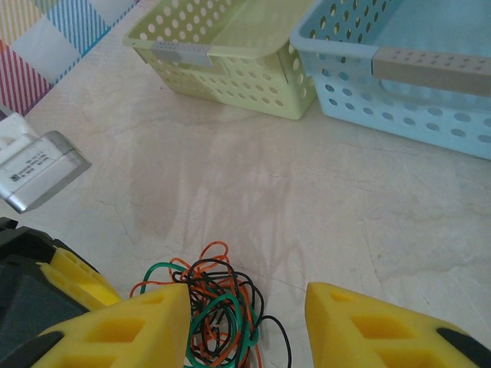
**Question:** Left or right: in which direction does the smooth blue plastic basket seen at 397,67 need to move to be horizontally centred, with the camera kept still?
**Answer:** Left.

**Question:** What lateral direction should the gripper take to retreat from the yellow-green basket seen at 225,51?
**Answer:** Right.

**Question:** If the camera-carrying gripper advances 4.5 centimetres, do the fingertips stop short of the point even with the smooth blue plastic basket seen at 397,67?
**Answer:** Yes.

**Question:** Is 40 centimetres forward too far, in the sense that the gripper's fingertips would go past the yellow-green basket seen at 225,51?
**Answer:** Yes.

